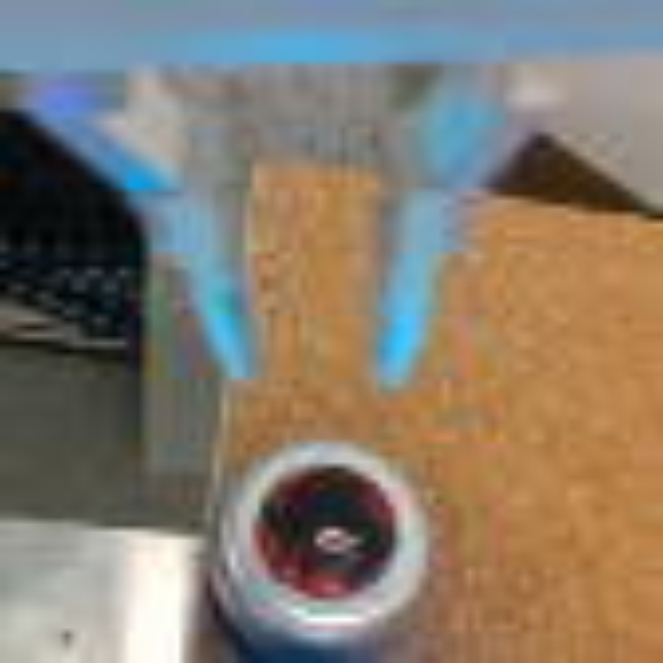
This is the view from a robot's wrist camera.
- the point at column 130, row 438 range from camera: 68.3 in
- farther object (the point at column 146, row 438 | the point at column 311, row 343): the point at column 146, row 438
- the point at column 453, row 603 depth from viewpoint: 11.2 in
